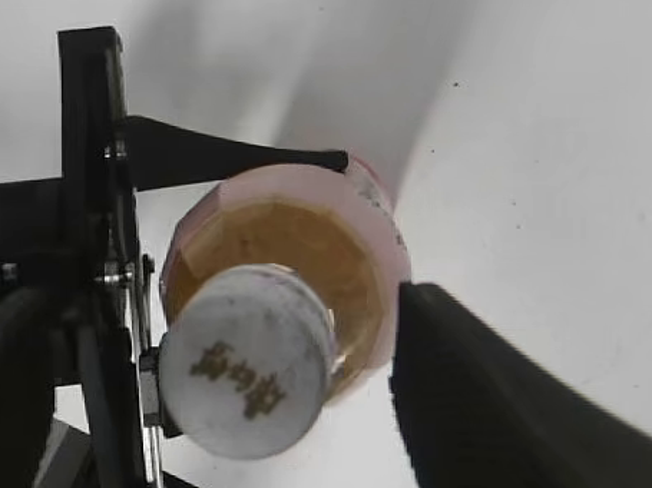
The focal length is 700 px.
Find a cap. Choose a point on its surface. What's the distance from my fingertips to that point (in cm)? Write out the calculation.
Where the fingertips would meet: pixel (226, 338), depth ≈ 12.1 cm
Cap: pixel (250, 362), depth ≈ 11.6 cm
Ahead = object depth - fingertip depth = 11.6 - 12.1 = -0.5 cm
Right of the fingertips ≈ 0.4 cm
Down from the fingertips ≈ 0.3 cm
Distance = sqrt(ahead^2 + right^2 + down^2) = sqrt((-0.5)^2 + 0.4^2 + 0.3^2) = 0.7 cm
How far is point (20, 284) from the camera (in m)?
0.19
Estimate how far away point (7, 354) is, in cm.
9.7
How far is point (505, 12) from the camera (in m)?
0.30
